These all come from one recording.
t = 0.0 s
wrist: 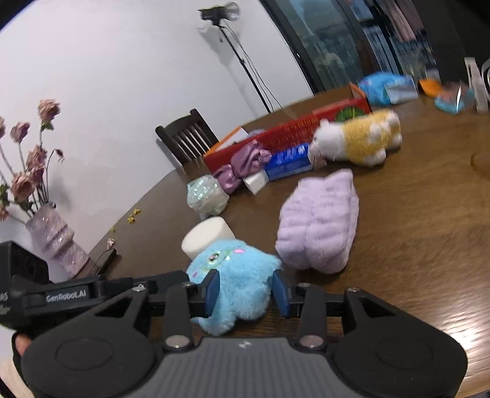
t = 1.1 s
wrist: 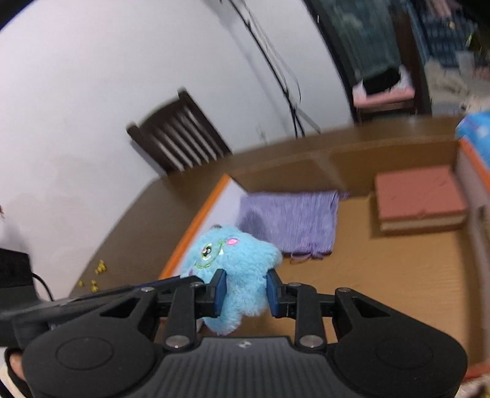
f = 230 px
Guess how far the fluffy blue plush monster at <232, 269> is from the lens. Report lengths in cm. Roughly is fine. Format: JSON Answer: {"result_cm": 15}
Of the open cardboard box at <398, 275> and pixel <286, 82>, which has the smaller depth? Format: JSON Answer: {"result": "open cardboard box at <398, 275>"}
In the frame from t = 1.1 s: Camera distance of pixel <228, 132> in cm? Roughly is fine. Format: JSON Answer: {"result_cm": 123}
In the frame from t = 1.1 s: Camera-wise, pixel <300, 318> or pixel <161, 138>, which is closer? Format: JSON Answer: {"result": "pixel <300, 318>"}
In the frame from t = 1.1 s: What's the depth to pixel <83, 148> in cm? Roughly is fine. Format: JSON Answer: {"result_cm": 61}
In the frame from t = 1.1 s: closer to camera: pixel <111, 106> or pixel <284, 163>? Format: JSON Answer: {"result": "pixel <284, 163>"}
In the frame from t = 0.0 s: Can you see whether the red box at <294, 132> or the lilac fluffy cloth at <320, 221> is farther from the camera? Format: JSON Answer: {"result": "red box"}
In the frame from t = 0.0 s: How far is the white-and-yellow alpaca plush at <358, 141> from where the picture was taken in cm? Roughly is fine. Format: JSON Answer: {"result_cm": 23}
